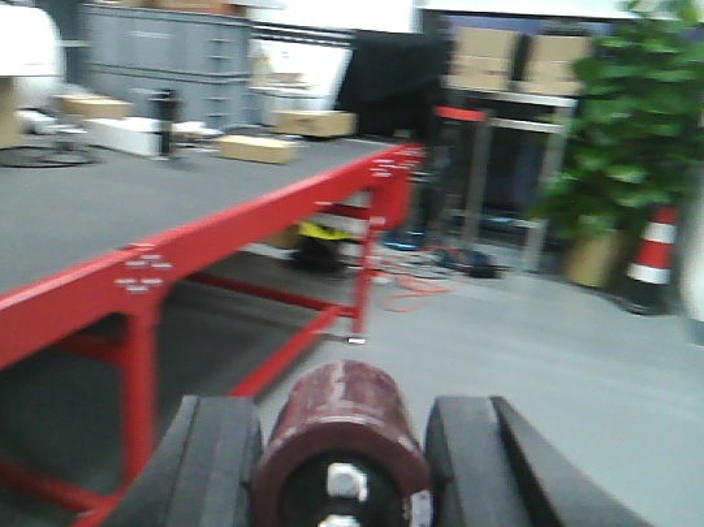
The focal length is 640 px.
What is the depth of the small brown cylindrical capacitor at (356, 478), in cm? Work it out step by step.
True size: about 2.7 cm
Opposite edges: (254, 478), (430, 478)
Size in pixels = 430 - 254 = 176 px
Depth = focal length * true size / size in pixels = 640 * 2.7 / 176 = 9.8 cm
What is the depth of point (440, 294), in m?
3.553
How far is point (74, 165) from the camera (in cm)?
152.5
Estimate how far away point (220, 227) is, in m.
1.216
